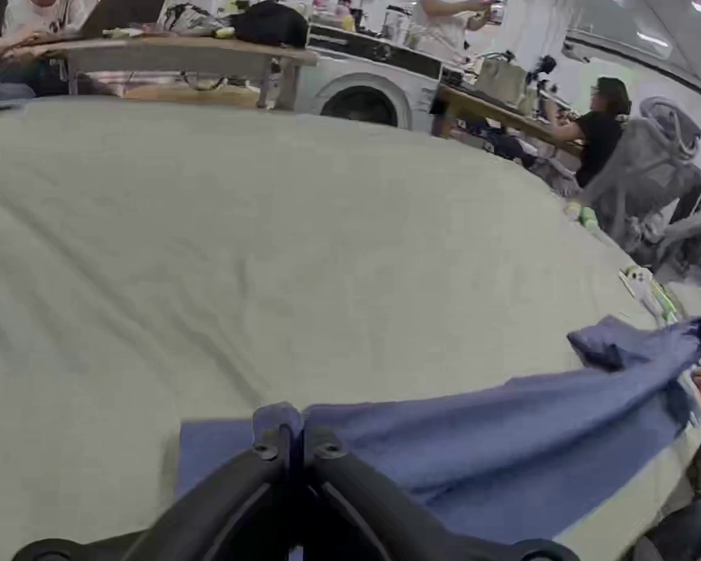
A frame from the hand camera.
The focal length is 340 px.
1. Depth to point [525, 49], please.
488.3 cm.
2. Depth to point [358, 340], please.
29.6 cm.
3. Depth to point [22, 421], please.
13.9 cm.
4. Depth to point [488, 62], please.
139.6 cm.
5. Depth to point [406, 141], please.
96.1 cm.
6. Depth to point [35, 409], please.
14.9 cm.
